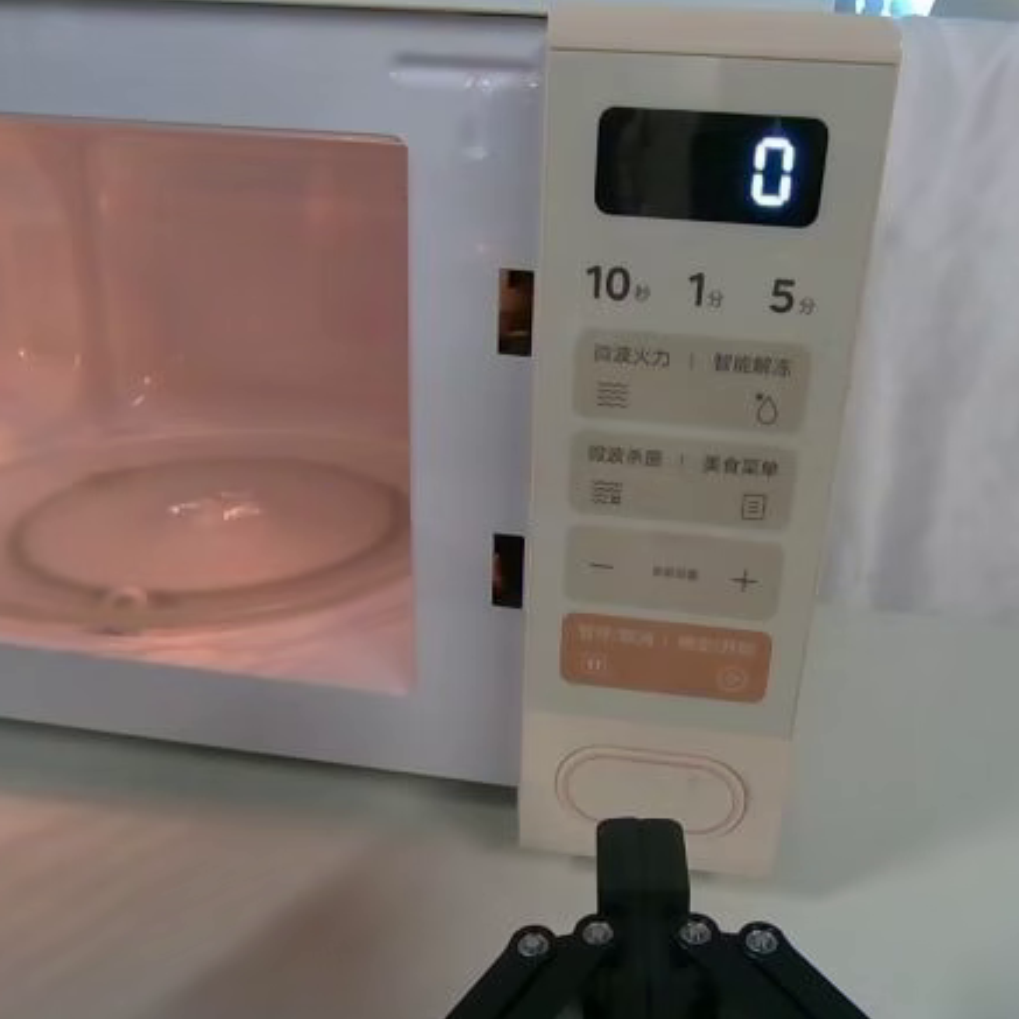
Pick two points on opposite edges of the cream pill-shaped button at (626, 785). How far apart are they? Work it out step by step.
True size ≈ 5.6 cm
Edges: (558, 776), (745, 802)
Size in the image = √((745 − 558)² + (802 − 776)²) = 189 px
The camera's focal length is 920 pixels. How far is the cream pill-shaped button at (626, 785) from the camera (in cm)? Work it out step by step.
Distance = focal length × true size / size in the image = 920 × 5.6 / 189 = 27.3 cm
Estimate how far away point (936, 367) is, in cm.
50.9
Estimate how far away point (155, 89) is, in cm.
22.1
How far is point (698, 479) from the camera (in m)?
0.24
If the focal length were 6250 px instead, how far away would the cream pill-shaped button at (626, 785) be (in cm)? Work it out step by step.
Distance = focal length × true size / size in the image = 6250 × 5.6 / 189 = 185.2 cm
